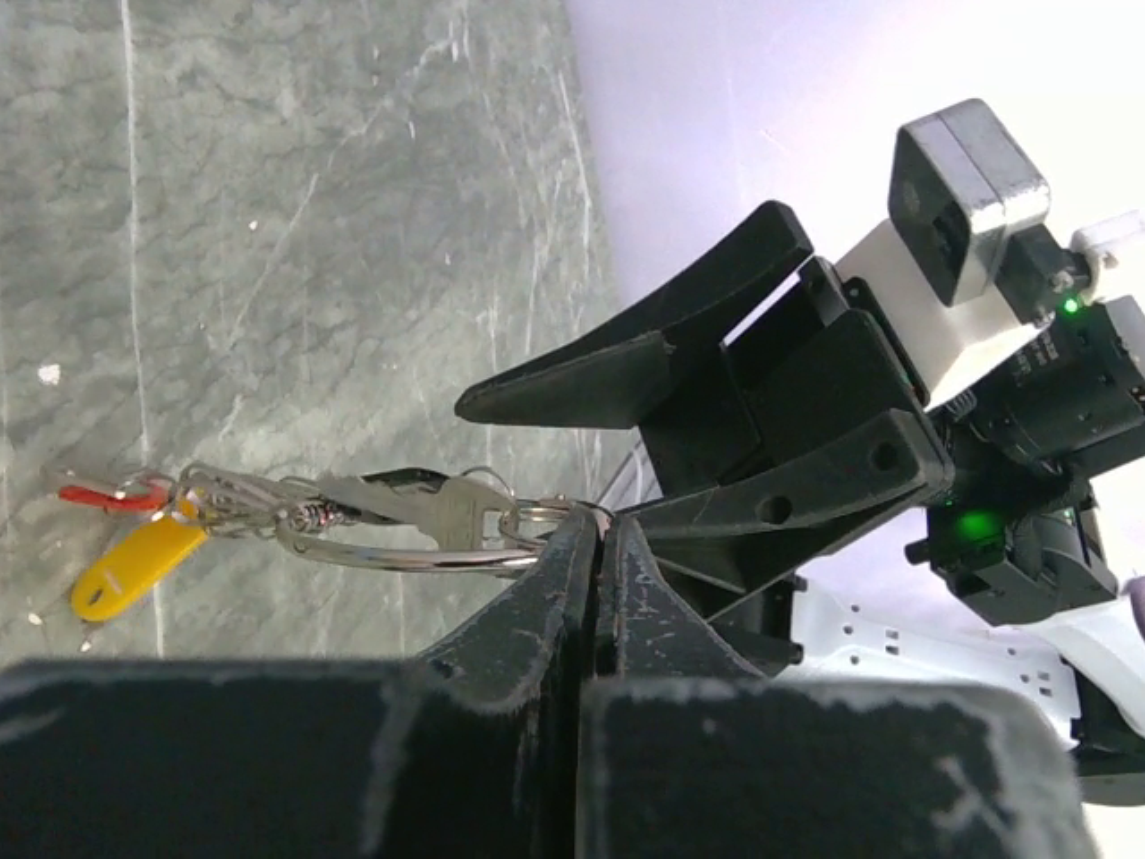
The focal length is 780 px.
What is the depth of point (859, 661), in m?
0.470
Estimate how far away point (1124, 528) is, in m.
0.676
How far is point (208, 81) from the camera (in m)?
0.273
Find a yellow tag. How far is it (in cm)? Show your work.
Pixel: (163, 541)
Opposite edges: (77, 615), (181, 525)
Size in pixels = sqrt((181 - 77)^2 + (615 - 525)^2) = 138 px
Real size: about 3.7 cm
Depth = focal length * real size / size in pixels = 780 * 3.7 / 138 = 20.9 cm
